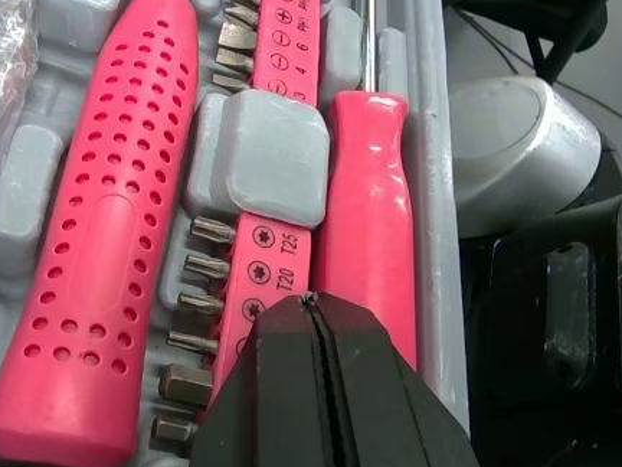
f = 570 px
Pixel <172, 117> lies at roughly 0.11 m from the camera.
Between the pink-handled driver at <100, 238> and pixel <307, 79>, the greater distance from the camera belongs to pixel <307, 79>.
The camera's distance to pixel <164, 28> comes out to 0.12 m.
From the lens, pixel <125, 291> is about 0.09 m away.
Pixel <350, 297> lies at roughly 0.11 m from the camera.
The z-distance from the camera to pixel <334, 365> is 0.07 m.
Measured from the camera, pixel <117, 216> is 0.10 m away.
